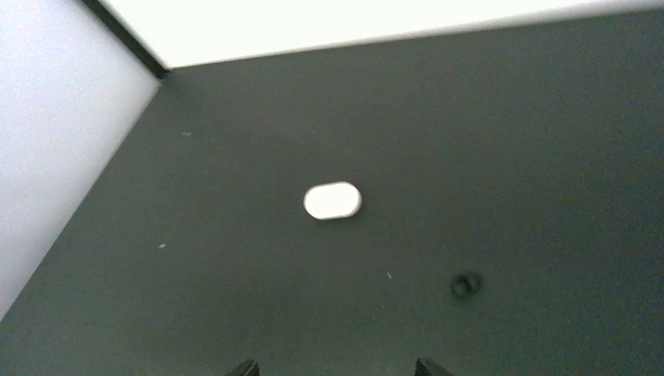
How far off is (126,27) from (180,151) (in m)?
0.366

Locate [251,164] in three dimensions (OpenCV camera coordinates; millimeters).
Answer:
(-116, -37, 516)

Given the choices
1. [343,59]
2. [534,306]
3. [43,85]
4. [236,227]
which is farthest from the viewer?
[43,85]

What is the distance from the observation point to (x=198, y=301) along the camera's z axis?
16.67 inches

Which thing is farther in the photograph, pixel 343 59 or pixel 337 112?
pixel 343 59

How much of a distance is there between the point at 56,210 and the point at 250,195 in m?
0.489

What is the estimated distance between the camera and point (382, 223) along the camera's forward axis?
38.3 centimetres

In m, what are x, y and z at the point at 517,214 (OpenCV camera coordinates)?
(0.187, 0.025, 0.332)

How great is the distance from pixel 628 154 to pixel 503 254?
155 millimetres

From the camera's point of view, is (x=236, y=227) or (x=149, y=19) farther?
(x=149, y=19)

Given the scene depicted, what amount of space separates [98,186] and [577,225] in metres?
0.759

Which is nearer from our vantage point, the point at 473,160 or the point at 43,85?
the point at 473,160

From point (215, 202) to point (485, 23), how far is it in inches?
18.53

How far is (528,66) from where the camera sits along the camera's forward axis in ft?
1.363

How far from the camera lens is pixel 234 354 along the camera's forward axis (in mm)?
370

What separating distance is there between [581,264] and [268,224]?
33.5cm

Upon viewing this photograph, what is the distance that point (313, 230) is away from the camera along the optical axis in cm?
41.2

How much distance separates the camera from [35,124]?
0.641 m

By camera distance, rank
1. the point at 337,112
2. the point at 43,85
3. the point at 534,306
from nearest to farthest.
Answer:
the point at 534,306 < the point at 337,112 < the point at 43,85

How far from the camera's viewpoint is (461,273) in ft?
1.062

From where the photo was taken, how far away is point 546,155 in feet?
1.151

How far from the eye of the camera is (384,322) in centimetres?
32.8

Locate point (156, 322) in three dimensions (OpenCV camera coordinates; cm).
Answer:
(-22.1, 17.1, 43.3)
